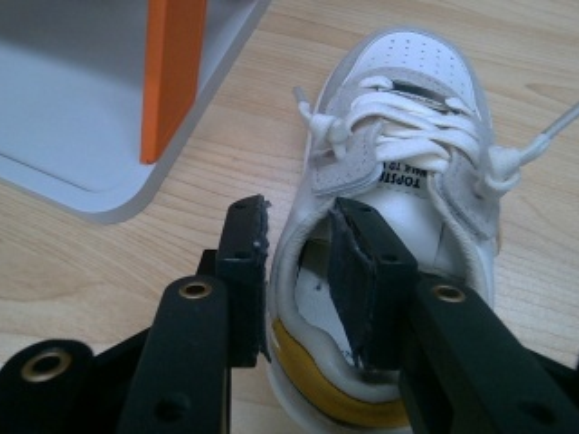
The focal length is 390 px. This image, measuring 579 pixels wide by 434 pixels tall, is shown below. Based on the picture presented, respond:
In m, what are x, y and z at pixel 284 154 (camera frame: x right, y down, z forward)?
(-0.002, -0.029, 0.180)

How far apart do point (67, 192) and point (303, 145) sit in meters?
0.105

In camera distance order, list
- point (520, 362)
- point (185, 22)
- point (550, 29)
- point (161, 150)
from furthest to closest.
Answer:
1. point (550, 29)
2. point (161, 150)
3. point (185, 22)
4. point (520, 362)

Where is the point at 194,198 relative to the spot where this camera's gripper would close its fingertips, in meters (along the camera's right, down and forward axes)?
(-0.044, -0.017, 0.058)

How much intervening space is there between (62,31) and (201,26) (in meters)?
0.093

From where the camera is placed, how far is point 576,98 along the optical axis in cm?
19.6

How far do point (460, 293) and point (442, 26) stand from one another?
7.38 inches

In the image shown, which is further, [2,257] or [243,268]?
[2,257]

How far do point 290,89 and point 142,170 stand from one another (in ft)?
0.273

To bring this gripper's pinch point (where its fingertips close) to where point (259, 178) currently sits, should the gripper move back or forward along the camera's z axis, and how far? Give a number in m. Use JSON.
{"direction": "forward", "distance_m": 0.063}

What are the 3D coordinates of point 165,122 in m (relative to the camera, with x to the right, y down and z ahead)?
(-0.051, -0.039, 0.157)

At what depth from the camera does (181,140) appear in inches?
6.94

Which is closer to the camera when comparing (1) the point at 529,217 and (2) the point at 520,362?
(2) the point at 520,362

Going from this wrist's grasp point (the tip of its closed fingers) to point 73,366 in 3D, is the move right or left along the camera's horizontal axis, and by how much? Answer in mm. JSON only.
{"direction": "left", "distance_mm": 35}

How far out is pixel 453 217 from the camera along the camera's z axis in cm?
10.1

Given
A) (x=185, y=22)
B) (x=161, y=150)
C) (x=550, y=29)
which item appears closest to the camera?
(x=185, y=22)

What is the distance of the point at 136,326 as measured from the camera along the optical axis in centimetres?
15.0

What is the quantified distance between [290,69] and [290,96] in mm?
17

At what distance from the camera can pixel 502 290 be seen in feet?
0.522

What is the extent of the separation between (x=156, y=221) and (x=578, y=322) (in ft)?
0.564

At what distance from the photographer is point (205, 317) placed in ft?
0.216

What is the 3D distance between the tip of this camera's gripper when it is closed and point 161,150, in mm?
84

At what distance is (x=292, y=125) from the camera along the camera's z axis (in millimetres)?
187

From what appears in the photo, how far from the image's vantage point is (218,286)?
74 mm

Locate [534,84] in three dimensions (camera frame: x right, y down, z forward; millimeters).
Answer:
(120, -65, 199)

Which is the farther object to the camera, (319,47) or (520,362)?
(319,47)

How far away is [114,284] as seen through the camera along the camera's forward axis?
15.6 centimetres
